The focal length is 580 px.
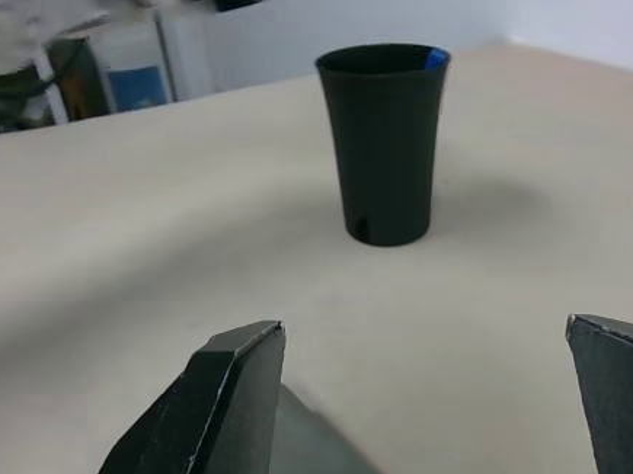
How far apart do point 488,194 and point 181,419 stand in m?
0.39

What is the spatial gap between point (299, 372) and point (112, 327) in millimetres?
115

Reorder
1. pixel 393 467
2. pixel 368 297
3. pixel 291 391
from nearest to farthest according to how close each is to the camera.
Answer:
pixel 393 467, pixel 291 391, pixel 368 297

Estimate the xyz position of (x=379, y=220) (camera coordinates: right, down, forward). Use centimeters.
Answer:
(4.0, -1.0, 36.6)

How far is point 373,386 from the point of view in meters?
0.26

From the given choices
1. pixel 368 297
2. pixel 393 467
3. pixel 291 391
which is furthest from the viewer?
pixel 368 297

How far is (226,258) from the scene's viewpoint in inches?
14.82

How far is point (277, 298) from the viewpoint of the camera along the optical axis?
0.33 meters

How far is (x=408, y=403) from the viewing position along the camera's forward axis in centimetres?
25.0

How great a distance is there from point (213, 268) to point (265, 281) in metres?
0.04

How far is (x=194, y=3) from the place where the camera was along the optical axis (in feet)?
0.97

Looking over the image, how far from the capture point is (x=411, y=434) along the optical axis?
233mm

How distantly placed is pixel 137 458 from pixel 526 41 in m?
0.90

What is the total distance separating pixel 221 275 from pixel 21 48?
0.514 feet

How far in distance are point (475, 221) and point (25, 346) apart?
28.7 cm

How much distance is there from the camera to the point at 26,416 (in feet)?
0.88

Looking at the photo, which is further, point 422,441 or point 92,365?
point 92,365

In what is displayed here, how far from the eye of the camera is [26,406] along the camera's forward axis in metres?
0.27

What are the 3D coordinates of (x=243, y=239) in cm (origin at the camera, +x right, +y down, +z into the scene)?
(-4.9, 0.2, 39.7)

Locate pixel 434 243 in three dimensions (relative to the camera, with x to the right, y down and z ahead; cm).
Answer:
(7.8, 0.5, 37.3)

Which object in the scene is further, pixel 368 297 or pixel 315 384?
pixel 368 297

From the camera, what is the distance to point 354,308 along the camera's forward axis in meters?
0.32

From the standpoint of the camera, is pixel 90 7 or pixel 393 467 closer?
pixel 393 467
